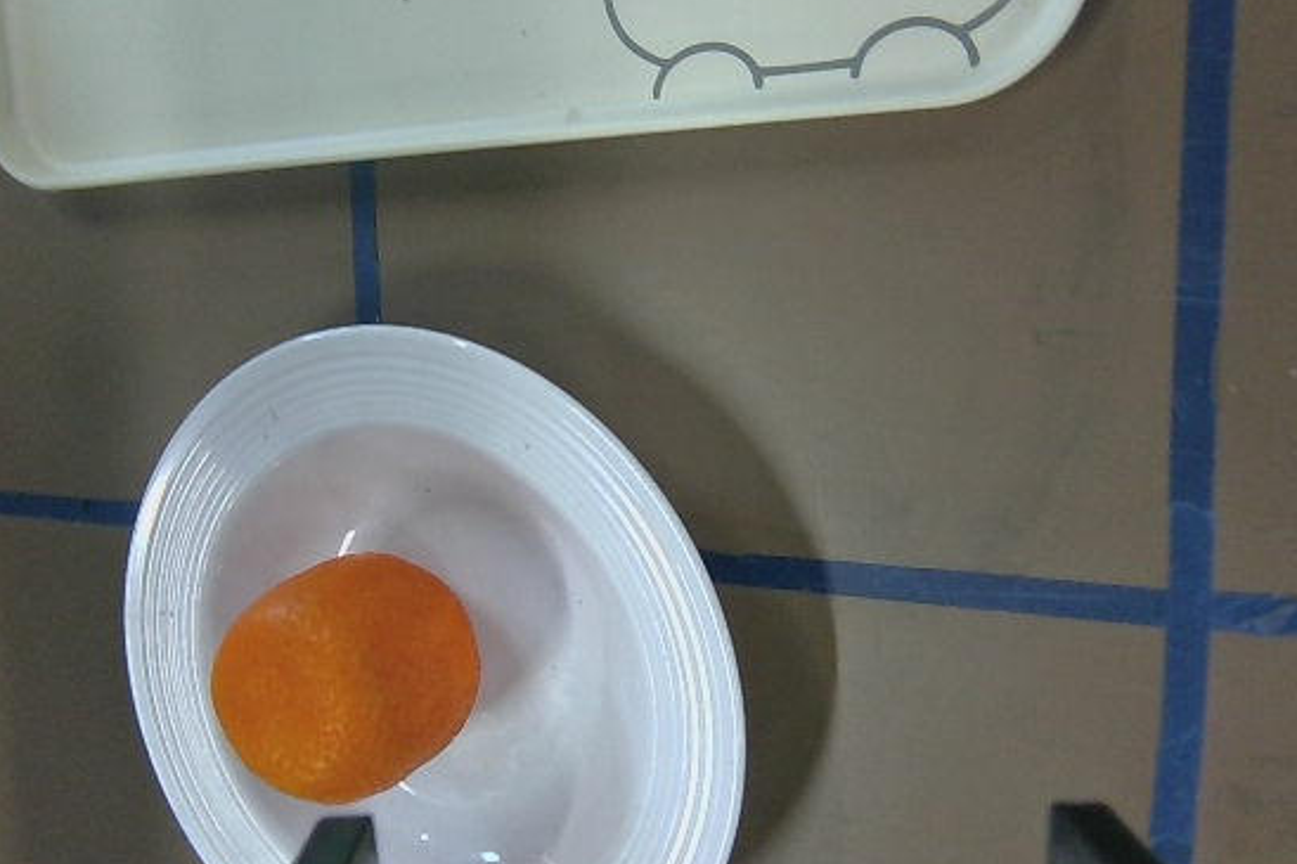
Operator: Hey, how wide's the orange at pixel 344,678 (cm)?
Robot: ~7.6 cm.
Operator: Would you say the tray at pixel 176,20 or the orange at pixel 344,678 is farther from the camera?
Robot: The tray.
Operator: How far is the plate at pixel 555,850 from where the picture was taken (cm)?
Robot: ~34.7 cm.
